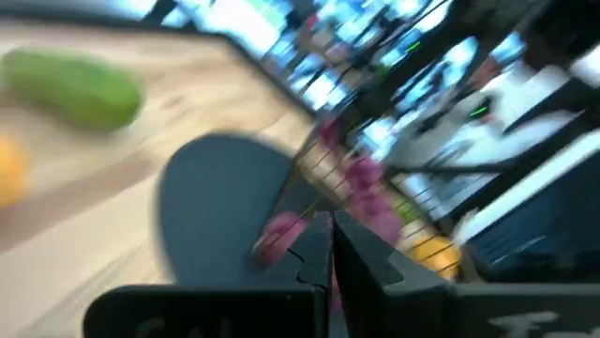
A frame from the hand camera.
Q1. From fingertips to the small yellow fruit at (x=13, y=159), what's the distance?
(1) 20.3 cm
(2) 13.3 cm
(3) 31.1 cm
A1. 1

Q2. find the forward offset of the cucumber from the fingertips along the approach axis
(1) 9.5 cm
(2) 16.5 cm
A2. 2

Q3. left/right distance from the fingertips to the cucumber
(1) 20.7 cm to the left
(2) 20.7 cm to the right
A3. 1

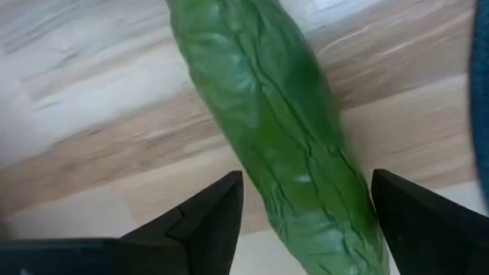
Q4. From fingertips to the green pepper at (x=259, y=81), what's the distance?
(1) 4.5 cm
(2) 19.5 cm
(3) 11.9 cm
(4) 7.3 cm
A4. 1

